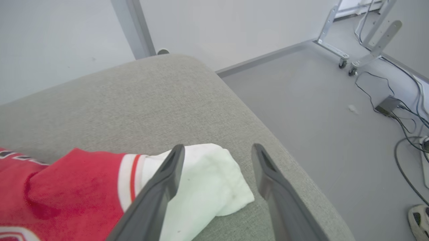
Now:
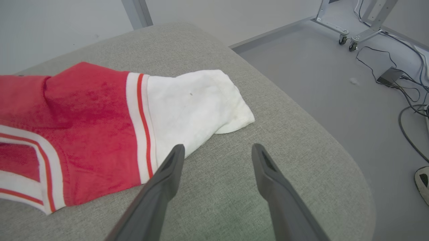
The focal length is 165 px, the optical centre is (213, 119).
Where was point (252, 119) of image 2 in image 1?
[252, 199]
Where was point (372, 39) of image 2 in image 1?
[372, 64]
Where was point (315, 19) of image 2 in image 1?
[316, 41]
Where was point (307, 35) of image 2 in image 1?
[307, 56]
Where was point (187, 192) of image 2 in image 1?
out of view
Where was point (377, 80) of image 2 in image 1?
[375, 108]
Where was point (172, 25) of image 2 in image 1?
[172, 62]
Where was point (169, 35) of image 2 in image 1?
[169, 76]
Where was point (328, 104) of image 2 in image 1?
[326, 132]
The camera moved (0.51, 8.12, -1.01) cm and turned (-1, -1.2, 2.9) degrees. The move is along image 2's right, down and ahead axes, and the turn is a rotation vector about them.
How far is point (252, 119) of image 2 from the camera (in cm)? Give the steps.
Same point in image 1: (252, 199)
Lens distortion: small
Without the rotation = (252, 199) rotated by (1, 1.2, -2.9) degrees = (259, 194)
Shift in y = 194 - 119 = 75 px
Pixels from centre = 194 - 119 = 75 px
Depth = (focal length · move down - pixels from centre · move ahead) / shift = (165 · 8.12 - 75 · (-1.01)) / 75 = (1339.8 - (-75.75)) / 75 = 1415.55 / 75 = 18.9 cm
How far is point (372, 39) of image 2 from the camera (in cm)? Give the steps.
Same point in image 1: (372, 64)
Lens distortion: too large to triangulate
Depth ≈ 91.3 cm
